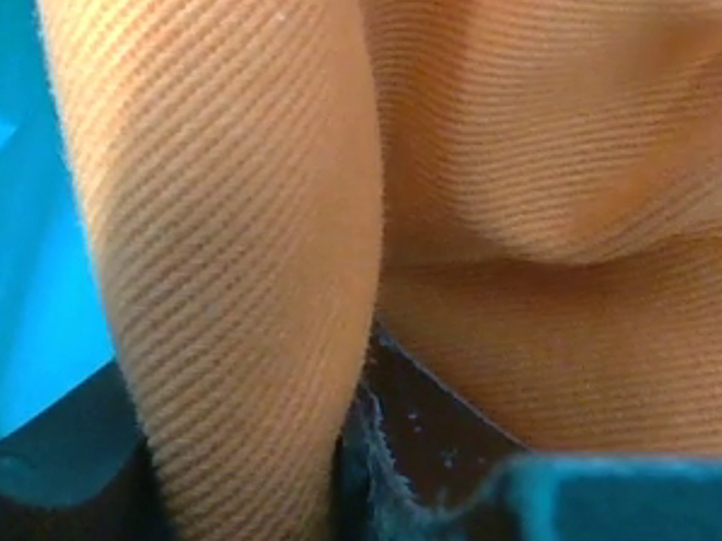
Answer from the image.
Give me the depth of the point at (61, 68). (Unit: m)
Roughly 0.083 m from the viewpoint.
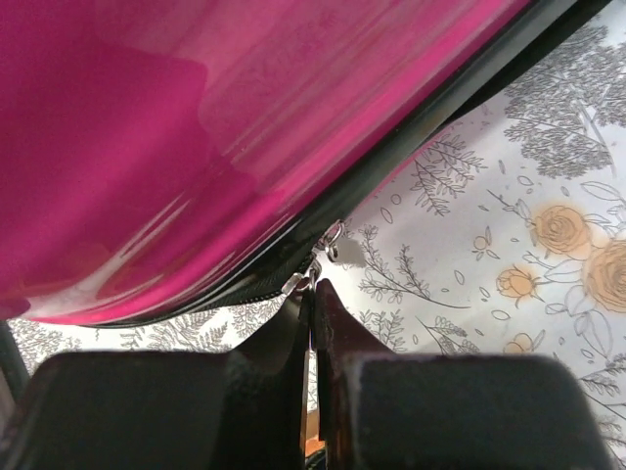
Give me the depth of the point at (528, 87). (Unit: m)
Roughly 0.225 m from the viewpoint.
